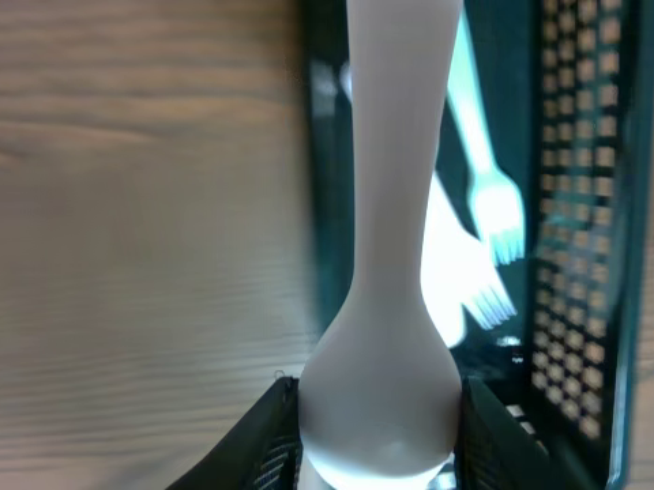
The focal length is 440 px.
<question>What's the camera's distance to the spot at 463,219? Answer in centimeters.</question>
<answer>Around 23.8 cm.</answer>
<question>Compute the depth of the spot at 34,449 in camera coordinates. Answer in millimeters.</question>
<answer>About 279 mm.</answer>
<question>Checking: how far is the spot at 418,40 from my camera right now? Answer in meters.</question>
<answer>Looks like 0.065 m.</answer>
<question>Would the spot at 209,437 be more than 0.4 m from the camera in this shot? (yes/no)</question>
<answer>no</answer>
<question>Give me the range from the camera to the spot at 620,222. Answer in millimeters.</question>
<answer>Around 165 mm.</answer>
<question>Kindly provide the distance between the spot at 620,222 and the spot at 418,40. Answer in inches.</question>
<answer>Best guess: 5.8 in.</answer>
